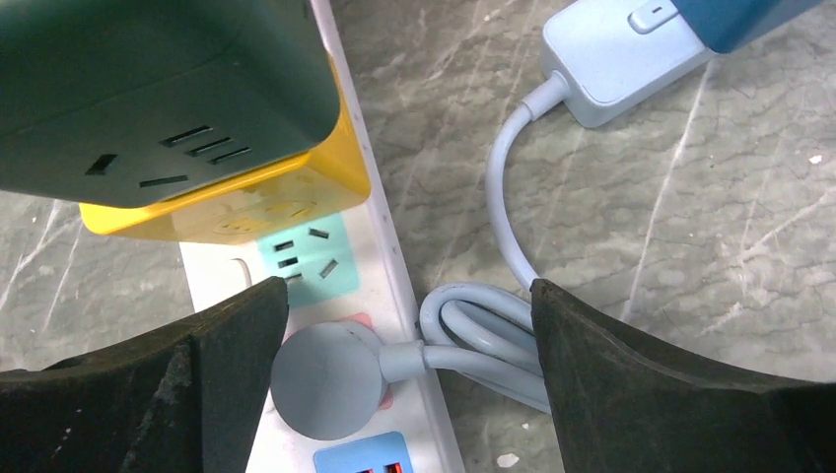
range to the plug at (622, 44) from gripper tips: 12.1 cm
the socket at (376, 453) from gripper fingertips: 6.1 cm
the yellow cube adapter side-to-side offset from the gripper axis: Left: 4.4 cm
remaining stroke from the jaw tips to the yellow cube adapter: 0.7 cm
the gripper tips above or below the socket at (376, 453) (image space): Above
